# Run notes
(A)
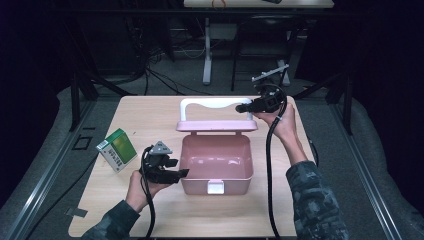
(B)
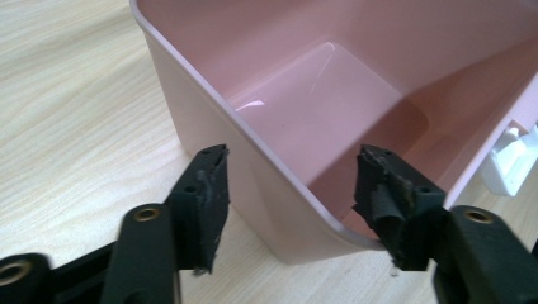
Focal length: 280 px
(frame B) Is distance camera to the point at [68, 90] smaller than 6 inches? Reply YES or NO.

NO

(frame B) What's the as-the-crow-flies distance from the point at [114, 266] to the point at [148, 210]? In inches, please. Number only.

0.7

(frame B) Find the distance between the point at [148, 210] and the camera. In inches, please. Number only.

2.7

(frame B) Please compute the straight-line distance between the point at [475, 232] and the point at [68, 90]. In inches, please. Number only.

11.4

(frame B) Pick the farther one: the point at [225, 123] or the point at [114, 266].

point at [225, 123]

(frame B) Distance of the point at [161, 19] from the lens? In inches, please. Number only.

6.0

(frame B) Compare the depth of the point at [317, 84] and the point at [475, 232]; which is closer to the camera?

point at [475, 232]

